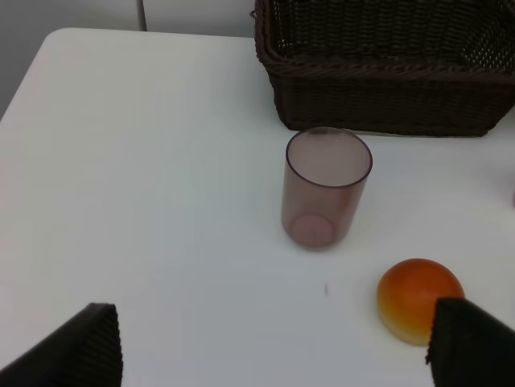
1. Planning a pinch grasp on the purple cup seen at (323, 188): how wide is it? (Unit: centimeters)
6.5 centimeters
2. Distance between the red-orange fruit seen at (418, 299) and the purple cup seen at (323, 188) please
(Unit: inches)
4.5 inches
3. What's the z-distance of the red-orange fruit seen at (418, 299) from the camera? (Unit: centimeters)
38.2 centimeters
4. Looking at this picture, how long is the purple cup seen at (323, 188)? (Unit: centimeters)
11.0 centimeters
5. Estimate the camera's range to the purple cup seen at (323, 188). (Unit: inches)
14.9 inches
